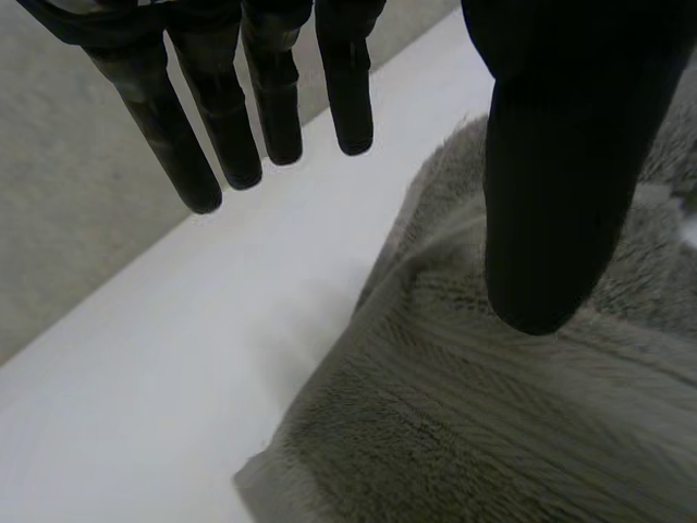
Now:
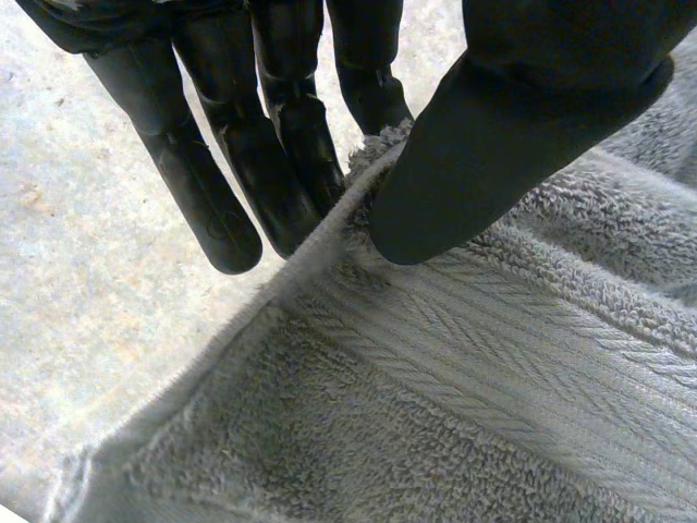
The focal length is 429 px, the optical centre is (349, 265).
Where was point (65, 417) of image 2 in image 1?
out of view
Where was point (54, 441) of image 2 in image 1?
out of view
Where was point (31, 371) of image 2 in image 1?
out of view
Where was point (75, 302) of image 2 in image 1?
out of view
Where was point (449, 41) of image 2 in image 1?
out of view
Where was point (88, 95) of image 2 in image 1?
out of view
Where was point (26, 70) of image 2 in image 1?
out of view
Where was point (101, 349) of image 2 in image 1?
out of view
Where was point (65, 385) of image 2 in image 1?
out of view
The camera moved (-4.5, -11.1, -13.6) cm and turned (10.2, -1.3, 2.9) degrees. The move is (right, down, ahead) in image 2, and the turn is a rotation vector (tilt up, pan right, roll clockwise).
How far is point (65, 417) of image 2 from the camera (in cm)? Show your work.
Match in image 1: out of view, so can't triangulate
Depth by eye ≈ 64.4 cm
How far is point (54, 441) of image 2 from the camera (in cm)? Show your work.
Match in image 1: out of view, so can't triangulate
Depth by eye ≈ 64.0 cm
